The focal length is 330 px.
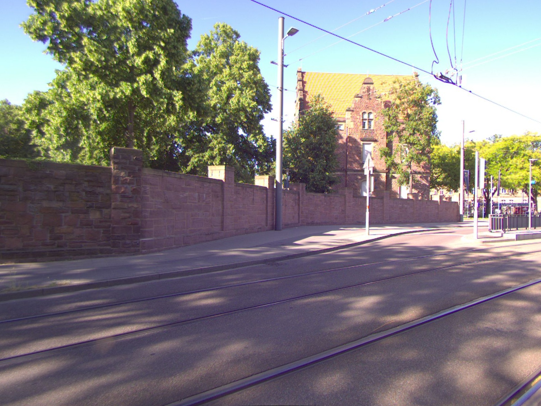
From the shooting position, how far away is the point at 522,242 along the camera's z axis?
14491 mm

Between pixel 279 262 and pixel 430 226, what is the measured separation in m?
18.1

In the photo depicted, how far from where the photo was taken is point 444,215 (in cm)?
3443

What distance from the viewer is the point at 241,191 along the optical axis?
1446 cm

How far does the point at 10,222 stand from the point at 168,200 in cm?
376

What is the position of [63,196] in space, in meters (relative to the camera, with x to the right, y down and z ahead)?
(-5.10, -0.16, 8.38)

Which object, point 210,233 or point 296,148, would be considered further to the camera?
point 296,148

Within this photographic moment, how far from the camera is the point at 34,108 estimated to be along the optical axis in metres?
17.1

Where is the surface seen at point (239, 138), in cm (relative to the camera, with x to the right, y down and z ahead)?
(-308, -628, 3396)

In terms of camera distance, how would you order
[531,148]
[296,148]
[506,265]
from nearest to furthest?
1. [506,265]
2. [296,148]
3. [531,148]

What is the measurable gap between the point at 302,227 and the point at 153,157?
82.2ft

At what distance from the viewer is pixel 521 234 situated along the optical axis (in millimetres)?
17063

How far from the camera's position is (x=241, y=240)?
11.9 meters

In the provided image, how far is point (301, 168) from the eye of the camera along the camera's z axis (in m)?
26.8

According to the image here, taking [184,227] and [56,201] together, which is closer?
[56,201]

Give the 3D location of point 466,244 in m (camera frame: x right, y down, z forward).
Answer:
(8.06, 1.61, 13.37)

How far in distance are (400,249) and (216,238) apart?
656 centimetres

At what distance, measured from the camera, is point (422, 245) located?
12472 mm

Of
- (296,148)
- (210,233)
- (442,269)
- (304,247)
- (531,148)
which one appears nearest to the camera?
(442,269)

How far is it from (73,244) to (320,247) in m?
7.20

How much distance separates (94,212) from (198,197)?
3608 mm

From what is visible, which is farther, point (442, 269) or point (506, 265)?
point (506, 265)

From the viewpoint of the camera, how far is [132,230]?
9123 millimetres
